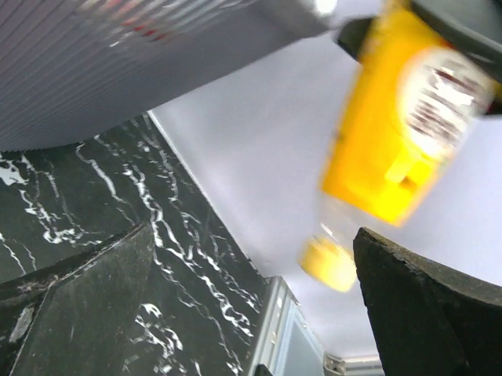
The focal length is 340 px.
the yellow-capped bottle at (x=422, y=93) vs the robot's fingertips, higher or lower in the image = higher
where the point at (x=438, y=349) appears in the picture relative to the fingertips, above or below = below
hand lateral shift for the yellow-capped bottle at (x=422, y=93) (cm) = right by 8.0
